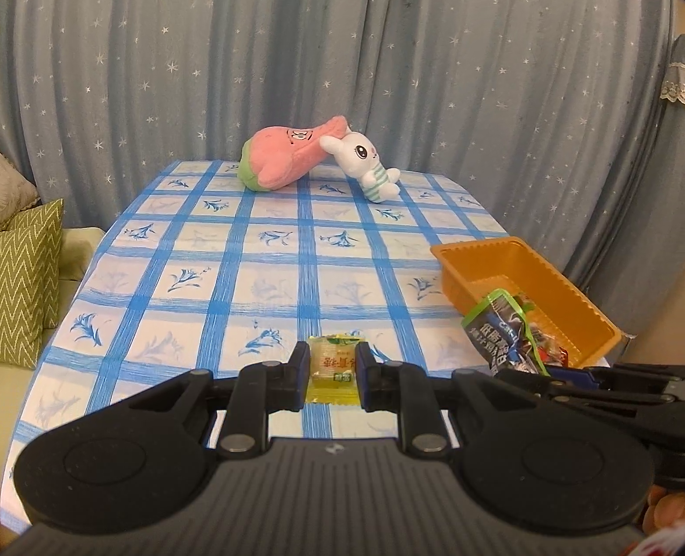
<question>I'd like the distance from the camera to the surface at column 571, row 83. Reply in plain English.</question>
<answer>From the viewpoint of this photo, the surface at column 571, row 83 is 0.793 m away.</answer>
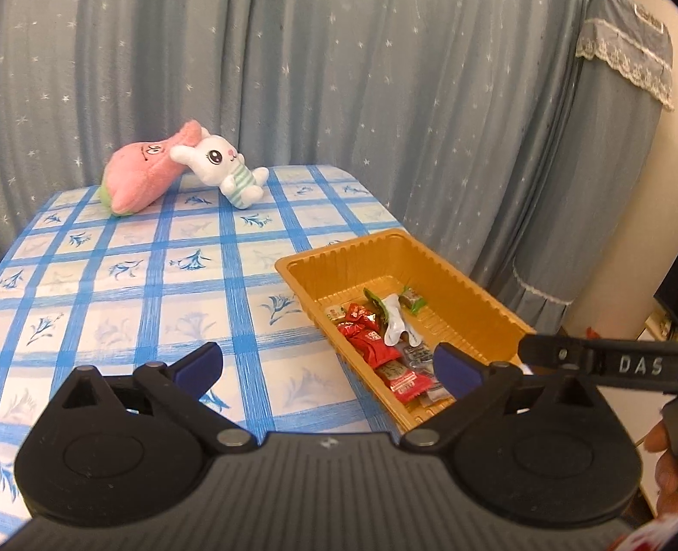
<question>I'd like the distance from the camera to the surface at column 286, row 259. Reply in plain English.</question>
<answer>From the viewpoint of this photo, the surface at column 286, row 259 is 0.394 m away.</answer>
